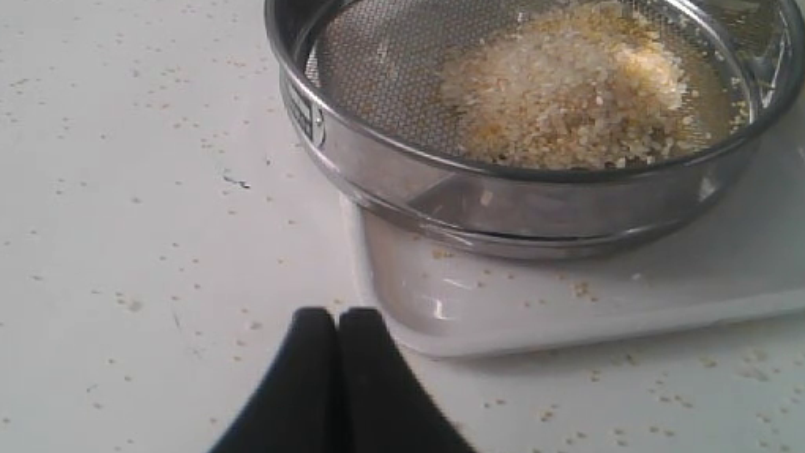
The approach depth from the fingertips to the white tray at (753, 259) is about 15 centimetres.
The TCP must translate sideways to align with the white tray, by 15 centimetres right.
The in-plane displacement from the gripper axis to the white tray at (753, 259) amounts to 15 centimetres right and 6 centimetres down.
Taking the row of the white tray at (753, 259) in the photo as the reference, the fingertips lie below it.
